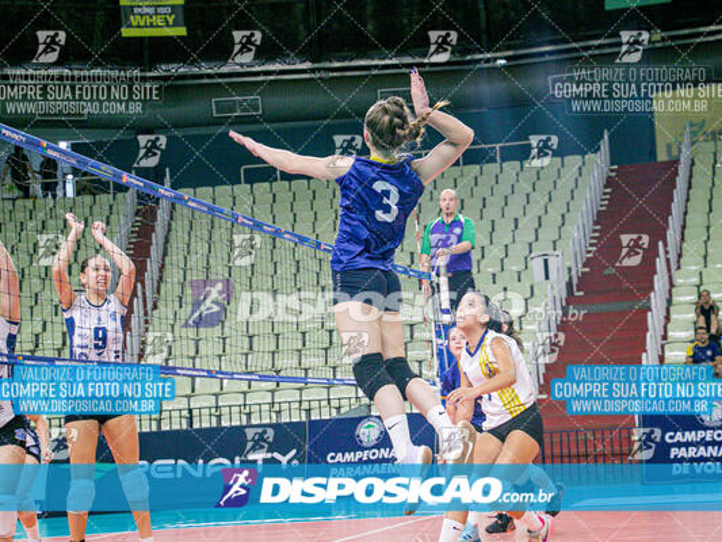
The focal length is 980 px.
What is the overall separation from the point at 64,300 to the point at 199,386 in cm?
761

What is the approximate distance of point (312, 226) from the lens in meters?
16.4

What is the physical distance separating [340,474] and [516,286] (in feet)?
14.5

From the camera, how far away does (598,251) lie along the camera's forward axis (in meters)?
16.1

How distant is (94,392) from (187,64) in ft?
45.2

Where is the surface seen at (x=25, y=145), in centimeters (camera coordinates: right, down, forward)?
(-189, -70, 550)

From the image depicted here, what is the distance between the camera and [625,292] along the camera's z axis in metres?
15.0

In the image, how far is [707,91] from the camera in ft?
60.9

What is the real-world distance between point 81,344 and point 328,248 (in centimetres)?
174

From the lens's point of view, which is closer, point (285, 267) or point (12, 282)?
point (12, 282)

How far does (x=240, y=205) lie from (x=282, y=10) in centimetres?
473

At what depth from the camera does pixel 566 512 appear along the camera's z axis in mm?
9059

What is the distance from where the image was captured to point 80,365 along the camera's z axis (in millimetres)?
5972

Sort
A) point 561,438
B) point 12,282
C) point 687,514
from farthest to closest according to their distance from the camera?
point 561,438 > point 687,514 > point 12,282

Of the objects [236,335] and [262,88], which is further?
[262,88]

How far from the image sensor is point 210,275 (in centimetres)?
1535

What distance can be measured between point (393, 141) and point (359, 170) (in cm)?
21

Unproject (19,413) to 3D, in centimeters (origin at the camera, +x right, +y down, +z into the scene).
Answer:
(-201, 84, 574)

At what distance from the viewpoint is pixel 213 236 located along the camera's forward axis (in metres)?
17.1

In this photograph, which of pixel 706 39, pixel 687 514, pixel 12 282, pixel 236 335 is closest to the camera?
pixel 12 282

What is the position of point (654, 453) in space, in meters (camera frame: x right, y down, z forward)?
(3.21, 1.99, 10.67)

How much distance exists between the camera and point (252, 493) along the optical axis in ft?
37.8
